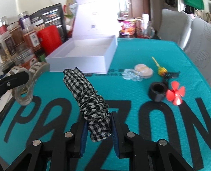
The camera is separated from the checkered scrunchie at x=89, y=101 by 10.6 centimetres.
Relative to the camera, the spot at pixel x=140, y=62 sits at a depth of 33.7 centimetres.
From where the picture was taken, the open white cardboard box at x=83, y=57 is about 29.2 centimetres away.
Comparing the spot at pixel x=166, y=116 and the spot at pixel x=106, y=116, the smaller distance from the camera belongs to the spot at pixel x=106, y=116.
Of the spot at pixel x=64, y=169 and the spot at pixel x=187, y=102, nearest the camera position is the spot at pixel x=64, y=169.
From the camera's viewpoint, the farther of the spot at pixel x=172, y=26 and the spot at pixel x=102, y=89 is the spot at pixel x=172, y=26.
